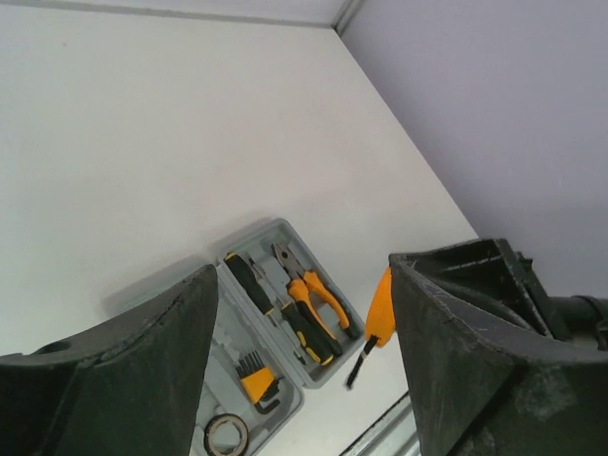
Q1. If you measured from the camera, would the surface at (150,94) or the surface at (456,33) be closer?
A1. surface at (150,94)

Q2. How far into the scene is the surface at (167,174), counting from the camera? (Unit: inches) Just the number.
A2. 19.8

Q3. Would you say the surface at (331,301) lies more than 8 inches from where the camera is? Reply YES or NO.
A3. YES

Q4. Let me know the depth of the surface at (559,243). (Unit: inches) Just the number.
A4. 28.5

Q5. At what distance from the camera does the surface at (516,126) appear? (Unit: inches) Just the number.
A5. 28.4

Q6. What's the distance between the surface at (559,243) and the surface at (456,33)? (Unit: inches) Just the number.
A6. 17.9

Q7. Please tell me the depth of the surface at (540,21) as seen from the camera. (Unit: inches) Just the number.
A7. 25.5

